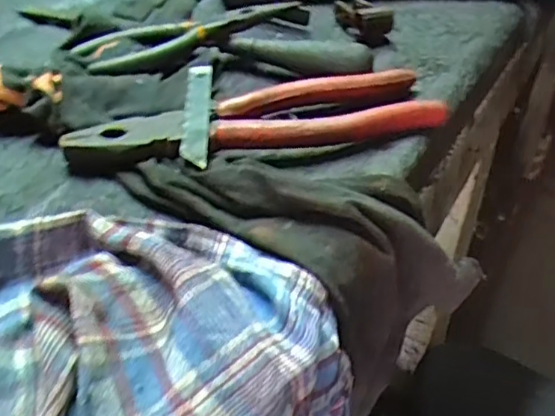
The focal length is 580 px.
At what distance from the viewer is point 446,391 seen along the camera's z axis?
635mm

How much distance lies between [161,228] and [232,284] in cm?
4.8

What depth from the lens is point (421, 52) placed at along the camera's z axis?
397 mm

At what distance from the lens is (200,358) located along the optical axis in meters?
0.192

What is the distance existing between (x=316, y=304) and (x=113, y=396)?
3.37 inches

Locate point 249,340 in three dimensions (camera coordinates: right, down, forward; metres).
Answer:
(-0.010, 0.046, 0.201)

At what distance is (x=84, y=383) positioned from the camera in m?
0.185

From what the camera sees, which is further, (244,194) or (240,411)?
(244,194)

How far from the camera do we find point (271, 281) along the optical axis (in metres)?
0.224

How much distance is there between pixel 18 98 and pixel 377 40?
0.235m

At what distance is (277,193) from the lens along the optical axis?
252 mm

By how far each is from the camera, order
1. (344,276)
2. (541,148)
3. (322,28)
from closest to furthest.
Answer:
(344,276)
(322,28)
(541,148)

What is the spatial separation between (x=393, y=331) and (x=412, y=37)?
0.225 meters

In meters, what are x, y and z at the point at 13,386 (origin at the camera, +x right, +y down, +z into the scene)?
(-0.089, 0.060, 0.195)

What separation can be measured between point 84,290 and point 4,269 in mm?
47

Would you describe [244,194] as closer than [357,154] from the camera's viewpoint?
Yes

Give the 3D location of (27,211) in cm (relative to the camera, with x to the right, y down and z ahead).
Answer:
(-11.5, 0.2, 26.7)

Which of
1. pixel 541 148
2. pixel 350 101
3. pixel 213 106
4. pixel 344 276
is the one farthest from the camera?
pixel 541 148

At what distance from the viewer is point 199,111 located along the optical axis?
0.976ft

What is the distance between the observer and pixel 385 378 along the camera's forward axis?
0.303m

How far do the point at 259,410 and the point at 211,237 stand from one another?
0.242 ft

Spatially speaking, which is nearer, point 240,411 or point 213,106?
point 240,411

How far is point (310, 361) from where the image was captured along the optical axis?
21.1 centimetres
